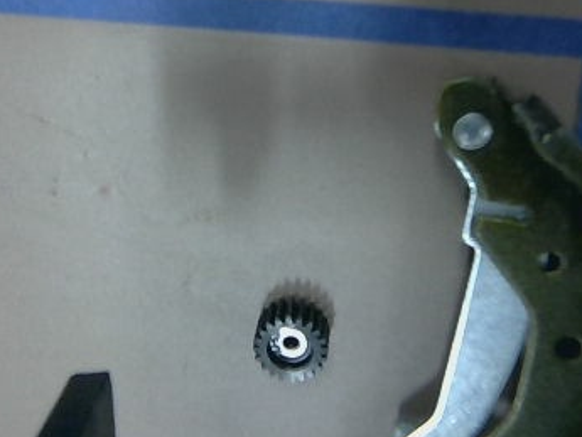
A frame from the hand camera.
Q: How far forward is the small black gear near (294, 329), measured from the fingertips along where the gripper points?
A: 6.1 centimetres.
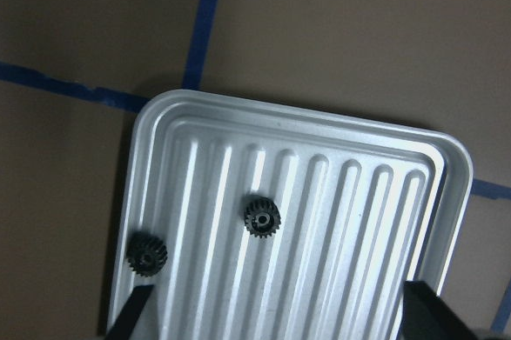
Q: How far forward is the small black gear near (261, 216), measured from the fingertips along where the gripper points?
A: 7.9 centimetres.
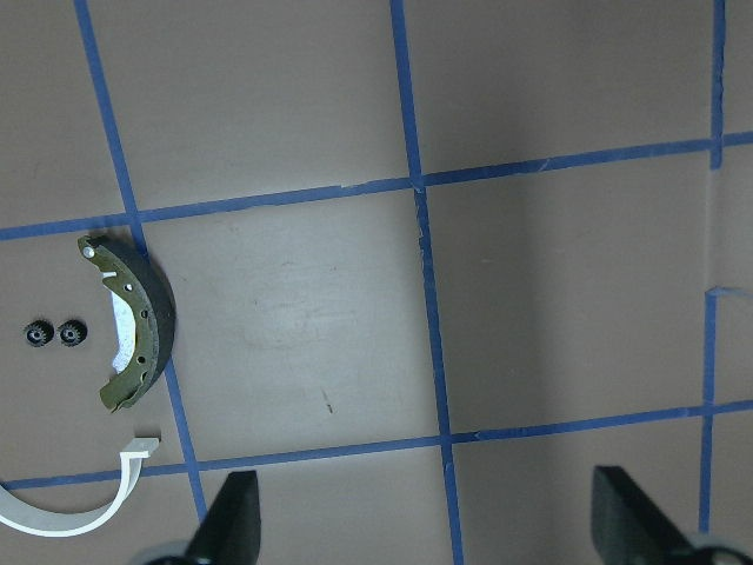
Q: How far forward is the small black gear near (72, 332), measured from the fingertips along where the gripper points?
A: 31.6 centimetres.
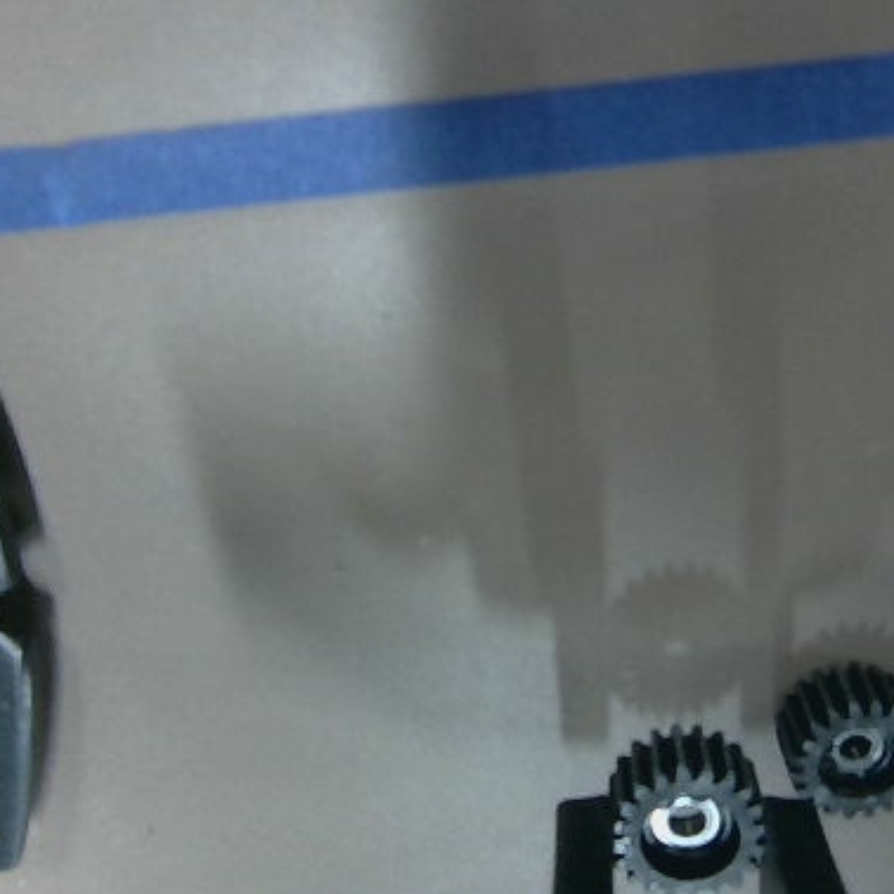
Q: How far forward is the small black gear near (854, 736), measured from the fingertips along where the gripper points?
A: 0.8 centimetres.
